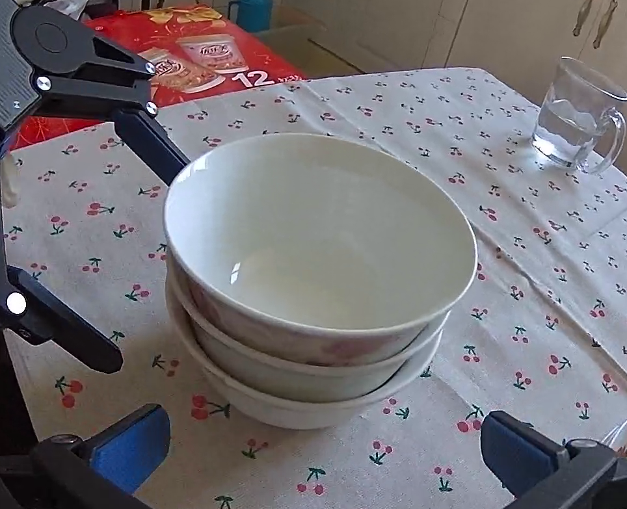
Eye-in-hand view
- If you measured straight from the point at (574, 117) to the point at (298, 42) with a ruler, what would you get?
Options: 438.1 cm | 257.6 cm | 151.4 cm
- 151.4 cm
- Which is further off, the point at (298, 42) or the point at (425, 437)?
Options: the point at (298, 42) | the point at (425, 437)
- the point at (298, 42)
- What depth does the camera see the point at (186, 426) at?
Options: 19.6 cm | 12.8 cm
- 19.6 cm
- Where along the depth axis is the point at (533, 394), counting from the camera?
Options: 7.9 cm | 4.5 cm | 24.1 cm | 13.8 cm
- 24.1 cm
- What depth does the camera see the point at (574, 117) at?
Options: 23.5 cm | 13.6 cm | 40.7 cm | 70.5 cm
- 40.7 cm
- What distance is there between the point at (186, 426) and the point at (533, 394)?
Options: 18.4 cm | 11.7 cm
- 18.4 cm
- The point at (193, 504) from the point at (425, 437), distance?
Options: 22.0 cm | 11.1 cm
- 11.1 cm
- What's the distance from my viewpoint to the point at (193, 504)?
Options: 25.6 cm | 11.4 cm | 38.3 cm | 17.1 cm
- 17.1 cm
